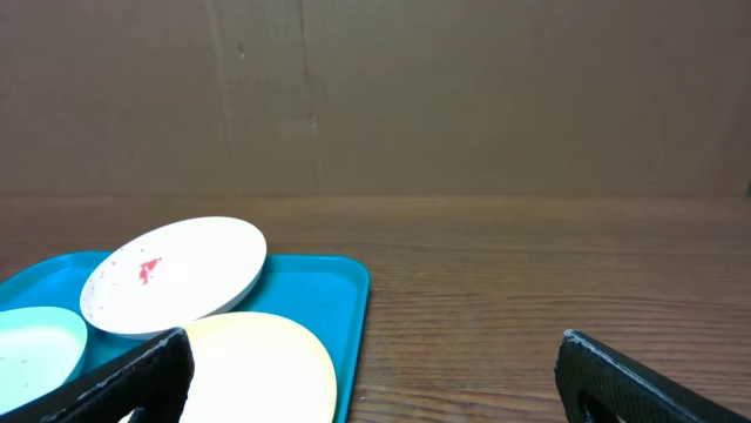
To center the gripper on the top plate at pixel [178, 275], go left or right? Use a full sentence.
In the photo, the top plate at pixel [178, 275] is found to the left of the gripper.

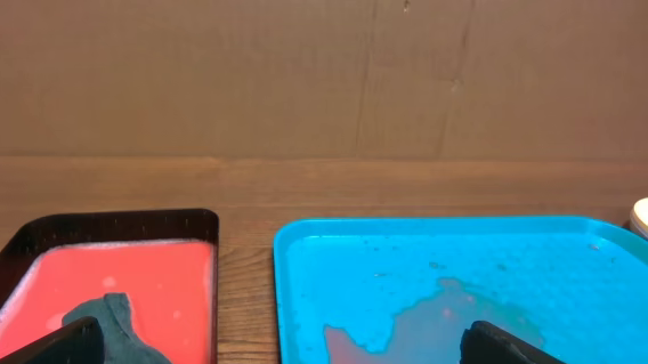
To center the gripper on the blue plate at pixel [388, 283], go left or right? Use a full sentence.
In the photo, the blue plate at pixel [388, 283] is found to the right of the gripper.

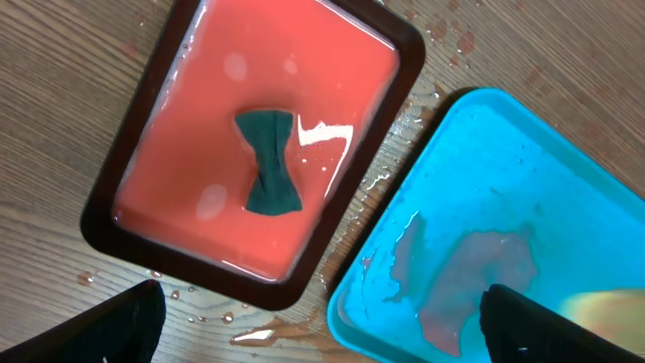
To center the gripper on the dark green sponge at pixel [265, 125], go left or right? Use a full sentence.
In the photo, the dark green sponge at pixel [265, 125] is found to the left of the gripper.

